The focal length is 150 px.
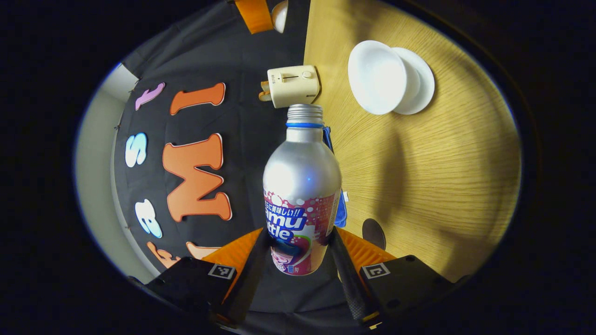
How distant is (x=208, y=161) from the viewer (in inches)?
19.32

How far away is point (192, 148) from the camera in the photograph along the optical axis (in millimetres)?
482

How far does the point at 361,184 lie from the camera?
284 mm

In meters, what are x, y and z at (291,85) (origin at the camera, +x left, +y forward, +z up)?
(0.015, 0.365, 0.279)

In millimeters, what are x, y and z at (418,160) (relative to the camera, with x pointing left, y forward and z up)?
(-138, 128, 13)

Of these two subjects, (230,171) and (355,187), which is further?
(230,171)

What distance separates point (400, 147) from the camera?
0.157 metres

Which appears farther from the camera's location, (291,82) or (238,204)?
(238,204)

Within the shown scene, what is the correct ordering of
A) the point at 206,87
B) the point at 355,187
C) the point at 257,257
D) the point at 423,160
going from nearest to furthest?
1. the point at 257,257
2. the point at 423,160
3. the point at 355,187
4. the point at 206,87

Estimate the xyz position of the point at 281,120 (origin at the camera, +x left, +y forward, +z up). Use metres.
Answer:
(0.060, 0.541, 0.217)

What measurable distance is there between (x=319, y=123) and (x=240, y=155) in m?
0.484

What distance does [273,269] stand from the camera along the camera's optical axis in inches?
19.14

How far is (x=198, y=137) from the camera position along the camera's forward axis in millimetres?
481

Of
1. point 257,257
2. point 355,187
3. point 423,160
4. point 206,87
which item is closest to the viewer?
point 257,257

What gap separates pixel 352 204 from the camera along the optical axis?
0.337 m

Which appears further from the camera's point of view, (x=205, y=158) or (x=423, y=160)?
(x=205, y=158)

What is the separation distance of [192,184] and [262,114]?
16.33 inches

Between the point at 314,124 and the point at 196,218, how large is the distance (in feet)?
2.018

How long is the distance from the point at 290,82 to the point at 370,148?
31.3 centimetres

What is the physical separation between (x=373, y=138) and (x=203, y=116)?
598 mm

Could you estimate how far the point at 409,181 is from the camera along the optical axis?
0.148 meters

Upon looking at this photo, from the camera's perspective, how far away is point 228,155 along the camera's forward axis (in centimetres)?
51.4

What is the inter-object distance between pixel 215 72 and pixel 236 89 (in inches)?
8.04
